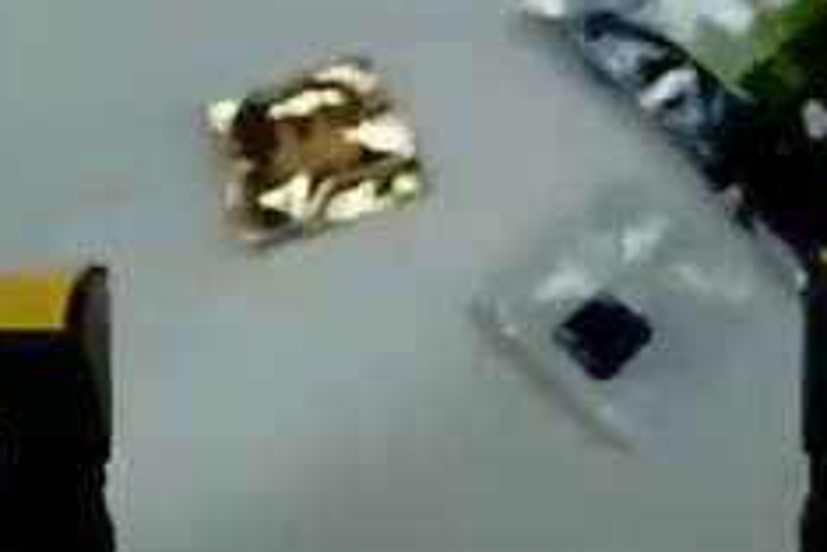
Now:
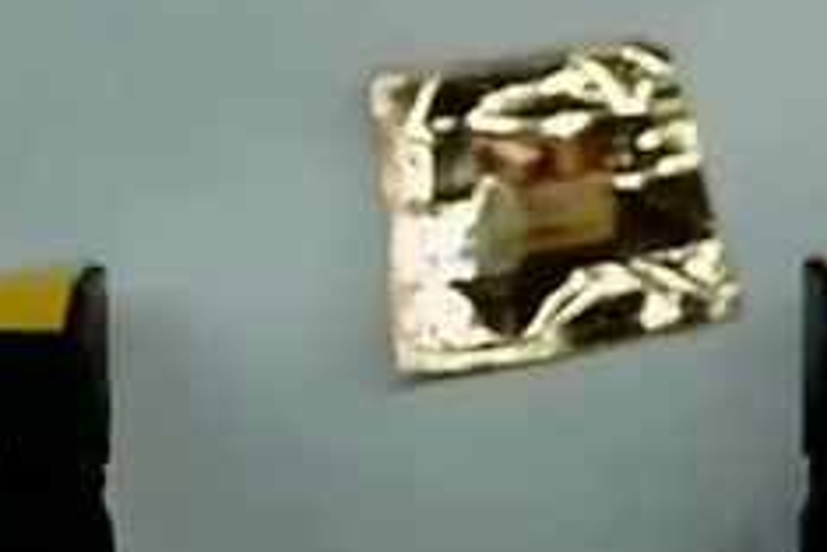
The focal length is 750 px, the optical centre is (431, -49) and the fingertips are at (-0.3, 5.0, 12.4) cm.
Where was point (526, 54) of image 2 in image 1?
[289, 78]
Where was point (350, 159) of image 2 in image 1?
[191, 156]
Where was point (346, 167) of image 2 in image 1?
[189, 161]
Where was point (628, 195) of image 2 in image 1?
[361, 141]
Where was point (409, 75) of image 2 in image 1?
[227, 102]
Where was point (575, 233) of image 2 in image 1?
[333, 164]
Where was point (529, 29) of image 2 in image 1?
[291, 66]
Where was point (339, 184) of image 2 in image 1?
[194, 165]
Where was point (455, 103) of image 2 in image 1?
[255, 110]
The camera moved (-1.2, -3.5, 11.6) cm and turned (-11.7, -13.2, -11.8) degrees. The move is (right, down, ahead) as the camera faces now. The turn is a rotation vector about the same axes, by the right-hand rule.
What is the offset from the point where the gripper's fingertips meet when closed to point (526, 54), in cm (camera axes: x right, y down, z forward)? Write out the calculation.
Same point in image 1: (289, 78)
Lens distortion: small
With the camera's turn undone = (289, 78) rotated by (11.7, 13.2, 11.8) degrees = (457, -90)
Disparity in y = -90 - 54 = -144 px
Pixels from centre = -90 - (-49) = -41 px
Depth = (focal length * move down - pixels from centre * move ahead) / disparity = (750 * (-3.5) - (-41) * 11.6) / (-144) = (-2625 - (-475.6)) / (-144) = -2149.4 / (-144) = 14.9 cm
Right of the camera = (x - centre x) * depth / focal length = (526 - 431) * 14.9 / 750 = 1.9 cm
Down from the camera = (y - centre y) * depth / focal length = (54 - (-49)) * 14.9 / 750 = 2.0 cm
From the fingertips = (right, down, depth) - fingertips = (1.9, 2.0, 14.9) - (-0.3, 5.0, 12.4) = (2.2, -3.0, 2.5) cm
Would closing now pinch that exact spot? no
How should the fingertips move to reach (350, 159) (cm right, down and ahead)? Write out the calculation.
Same point in image 1: (191, 156)
Lens distortion: large, but it has little effect on this depth
With the camera's turn undone = (191, 156) rotated by (11.7, 13.2, 11.8) degrees = (356, -39)
Disparity in y = -39 - 159 = -198 px
Pixels from centre = -39 - (-49) = 10 px
Depth = (focal length * move down - pixels from centre * move ahead) / disparity = (750 * (-3.5) - 10 * 11.6) / (-198) = (-2625 - 116) / (-198) = -2741 / (-198) = 13.8 cm
Right of the camera ~ -1.5 cm
Down from the camera ~ 4.0 cm
From the fingertips = (right, down, depth) - fingertips = (-1.5, 4.0, 13.8) - (-0.3, 5.0, 12.4) = (-1.2, -1.0, 1.4) cm
Would closing now pinch that exact spot? maybe
